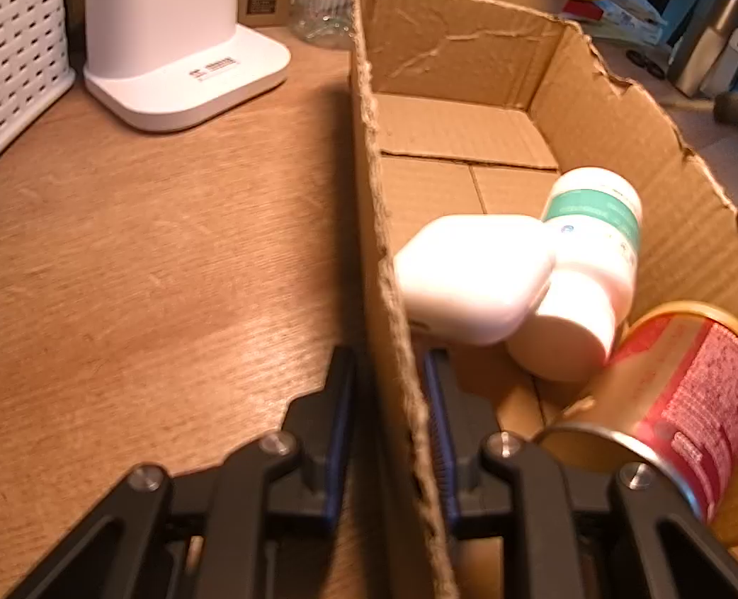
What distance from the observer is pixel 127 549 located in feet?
0.175

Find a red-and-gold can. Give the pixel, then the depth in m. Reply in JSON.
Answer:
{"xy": [693, 393], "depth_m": 0.079}

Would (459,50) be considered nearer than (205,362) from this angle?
No

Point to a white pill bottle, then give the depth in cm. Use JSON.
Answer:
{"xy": [586, 265], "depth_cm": 12.0}

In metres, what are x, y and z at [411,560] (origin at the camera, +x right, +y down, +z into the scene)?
(0.008, 0.052, 0.075)

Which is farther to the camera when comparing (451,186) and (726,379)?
(451,186)

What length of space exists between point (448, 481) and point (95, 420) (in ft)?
0.330

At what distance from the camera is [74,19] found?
0.179m

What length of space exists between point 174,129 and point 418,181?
11.7 centimetres

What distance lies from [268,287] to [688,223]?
15.8cm

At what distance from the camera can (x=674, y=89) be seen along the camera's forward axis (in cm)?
38.1

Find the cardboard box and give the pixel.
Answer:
(382, 195)

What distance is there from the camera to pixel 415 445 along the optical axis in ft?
0.239

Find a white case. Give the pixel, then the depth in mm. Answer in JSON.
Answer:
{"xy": [474, 286], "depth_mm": 111}

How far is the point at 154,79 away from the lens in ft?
0.583

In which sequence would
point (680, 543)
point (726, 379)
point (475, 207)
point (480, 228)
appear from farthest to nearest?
1. point (475, 207)
2. point (480, 228)
3. point (726, 379)
4. point (680, 543)

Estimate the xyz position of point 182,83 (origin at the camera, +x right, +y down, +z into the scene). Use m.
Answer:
(-0.093, -0.103, 0.180)

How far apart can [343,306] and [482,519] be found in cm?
9.2

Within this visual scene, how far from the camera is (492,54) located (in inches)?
7.98

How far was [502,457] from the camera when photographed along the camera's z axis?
0.076 metres

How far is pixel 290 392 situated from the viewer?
0.417 ft
